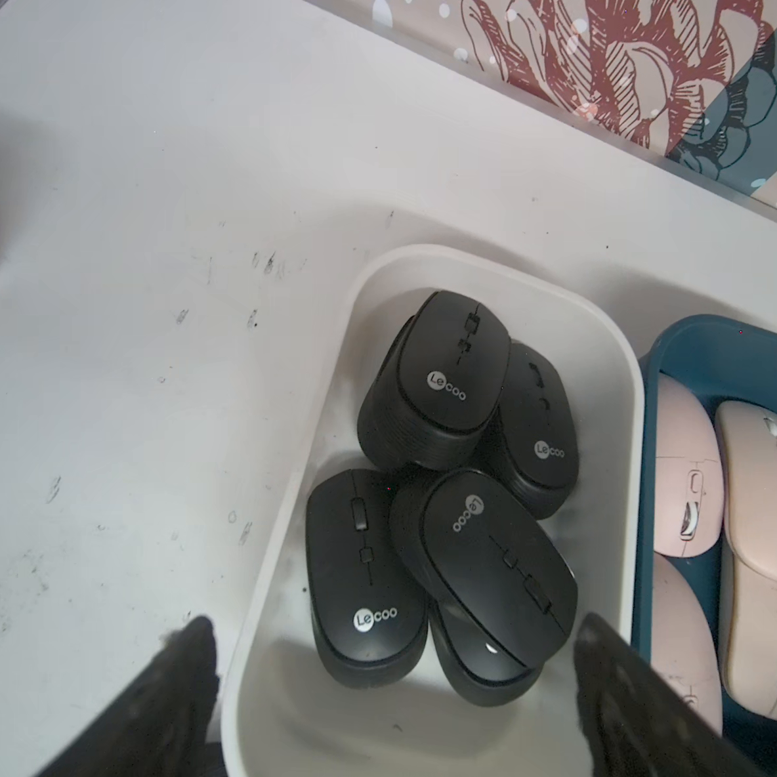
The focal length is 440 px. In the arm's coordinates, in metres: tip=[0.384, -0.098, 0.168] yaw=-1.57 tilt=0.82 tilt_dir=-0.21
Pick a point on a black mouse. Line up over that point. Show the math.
Black mouse: at (367, 597)
Going straight down, the gripper lands at: (336, 585)
Offset right in the image ~ 0.015 m
Offset up in the image ~ -0.005 m
Image right, in the arm's axes = (cos(yaw), sin(yaw)) = (cos(-1.57), sin(-1.57)) = (0.001, -1.000)
Image up, in the arm's axes = (-sin(yaw), cos(yaw)) = (1.000, 0.001)
Move = offset right * image right + offset up * image up = 0.015 * (0.001, -1.000) + (-0.005) * (1.000, 0.001) = (-0.005, -0.015) m
New position = tip + move = (0.384, -0.098) + (-0.005, -0.015) = (0.379, -0.113) m
Length of the move = sqrt((-0.005)**2 + (-0.015)**2) = 0.016 m
Lined up before moving (within 0.02 m)? 0.016 < 0.02, so yes
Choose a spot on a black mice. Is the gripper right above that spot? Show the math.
Black mice: at (428, 405)
Going straight down, the gripper lands at: (336, 585)
Offset right in the image ~ 0.036 m
Offset up in the image ~ 0.075 m
Image right, in the arm's axes = (cos(yaw), sin(yaw)) = (cos(-1.57), sin(-1.57)) = (0.001, -1.000)
Image up, in the arm's axes = (-sin(yaw), cos(yaw)) = (1.000, 0.001)
Move = offset right * image right + offset up * image up = 0.036 * (0.001, -1.000) + 0.075 * (1.000, 0.001) = (0.075, -0.036) m
New position = tip + move = (0.384, -0.098) + (0.075, -0.036) = (0.459, -0.134) m
Length of the move = sqrt(0.075**2 + (-0.036)**2) = 0.083 m
Lined up (within 0.02 m)? 0.083 >= 0.02, so no
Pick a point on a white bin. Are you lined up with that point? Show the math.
White bin: at (306, 731)
Going straight down, the gripper lands at: (336, 585)
Offset right in the image ~ -0.010 m
Offset up in the image ~ -0.062 m
Image right, in the arm's axes = (cos(yaw), sin(yaw)) = (cos(-1.57), sin(-1.57)) = (0.001, -1.000)
Image up, in the arm's axes = (-sin(yaw), cos(yaw)) = (1.000, 0.001)
Move = offset right * image right + offset up * image up = -0.010 * (0.001, -1.000) + (-0.062) * (1.000, 0.001) = (-0.062, 0.010) m
New position = tip + move = (0.384, -0.098) + (-0.062, 0.010) = (0.322, -0.088) m
Length of the move = sqrt((-0.062)**2 + 0.010**2) = 0.063 m
Lined up (within 0.02 m)? 0.063 >= 0.02, so no
